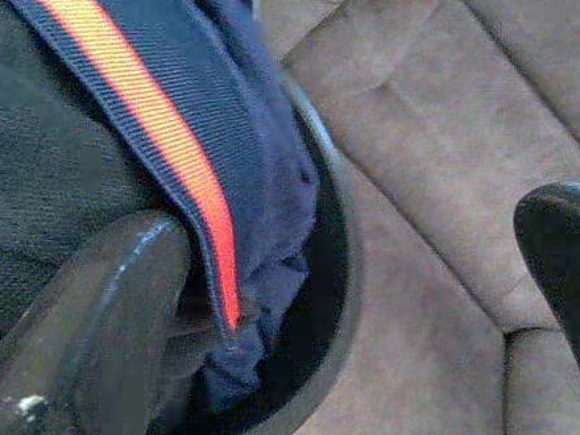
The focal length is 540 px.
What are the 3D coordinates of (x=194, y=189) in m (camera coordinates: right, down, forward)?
(-0.020, -0.006, 0.111)

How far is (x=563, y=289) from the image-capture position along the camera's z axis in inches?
3.76

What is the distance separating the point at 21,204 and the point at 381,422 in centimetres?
63.9

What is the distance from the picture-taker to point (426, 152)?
2.981 feet

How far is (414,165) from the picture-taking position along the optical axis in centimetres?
91.4

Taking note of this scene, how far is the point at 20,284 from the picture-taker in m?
0.09

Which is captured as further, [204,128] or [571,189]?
[204,128]

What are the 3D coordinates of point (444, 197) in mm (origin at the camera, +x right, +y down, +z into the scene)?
(263, -34, 920)

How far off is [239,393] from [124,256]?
0.17 metres

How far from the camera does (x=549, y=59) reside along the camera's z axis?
866mm

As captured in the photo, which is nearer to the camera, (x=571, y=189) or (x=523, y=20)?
(x=571, y=189)

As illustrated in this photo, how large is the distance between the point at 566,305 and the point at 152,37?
10.1 cm

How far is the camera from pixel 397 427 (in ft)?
2.17

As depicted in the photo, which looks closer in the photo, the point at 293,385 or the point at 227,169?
the point at 227,169

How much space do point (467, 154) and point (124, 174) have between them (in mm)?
872

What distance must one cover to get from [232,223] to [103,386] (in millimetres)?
67

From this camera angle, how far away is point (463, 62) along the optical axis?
88.3 cm

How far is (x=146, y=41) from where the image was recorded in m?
0.12

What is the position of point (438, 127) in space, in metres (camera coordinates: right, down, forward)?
(0.245, -0.148, 0.900)

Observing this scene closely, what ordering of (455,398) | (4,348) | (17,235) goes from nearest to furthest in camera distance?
1. (4,348)
2. (17,235)
3. (455,398)

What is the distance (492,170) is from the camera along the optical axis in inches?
35.65

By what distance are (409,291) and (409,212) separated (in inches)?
6.38

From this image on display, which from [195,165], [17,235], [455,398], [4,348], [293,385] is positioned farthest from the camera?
[455,398]
